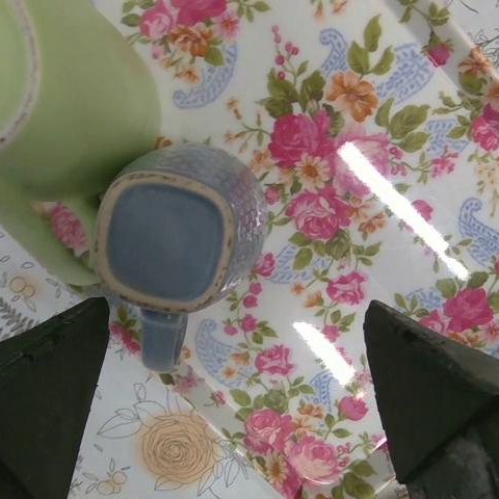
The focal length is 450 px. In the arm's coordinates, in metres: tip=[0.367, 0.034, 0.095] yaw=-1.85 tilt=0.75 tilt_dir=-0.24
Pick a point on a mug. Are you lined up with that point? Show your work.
Mug: at (181, 222)
Spot straight below the gripper: (240, 272)
Offset right in the picture: about -0.015 m
Offset up in the picture: about 0.030 m
Picture right, in the arm's axes = (cos(yaw), sin(yaw)) = (cos(-1.85), sin(-1.85)) = (-0.276, -0.961)
Picture up, in the arm's axes = (-sin(yaw), cos(yaw)) = (0.961, -0.276)
Move = offset right * picture right + offset up * picture up = -0.015 * (-0.276, -0.961) + 0.030 * (0.961, -0.276) = (0.033, 0.006) m
Goal = tip + move = (0.367, 0.034) + (0.033, 0.006) = (0.400, 0.040) m
Distance to move = sqrt(0.033^2 + 0.006^2) = 0.034 m
Lined up (within 0.02 m)? 0.034 >= 0.02, so no
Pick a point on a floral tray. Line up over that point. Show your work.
Floral tray: at (438, 217)
Spot straight below the gripper: (240, 272)
Offset right in the picture: about 0.099 m
Offset up in the picture: about 0.029 m
Picture right, in the arm's axes = (cos(yaw), sin(yaw)) = (cos(-1.85), sin(-1.85)) = (-0.276, -0.961)
Picture up, in the arm's axes = (-sin(yaw), cos(yaw)) = (0.961, -0.276)
Move = offset right * picture right + offset up * picture up = 0.099 * (-0.276, -0.961) + 0.029 * (0.961, -0.276) = (0.001, -0.103) m
Goal = tip + move = (0.367, 0.034) + (0.001, -0.103) = (0.368, -0.069) m
Distance to move = sqrt(0.001^2 + (-0.103)^2) = 0.103 m
Lined up before the move (within 0.02 m)? 0.103 >= 0.02, so no
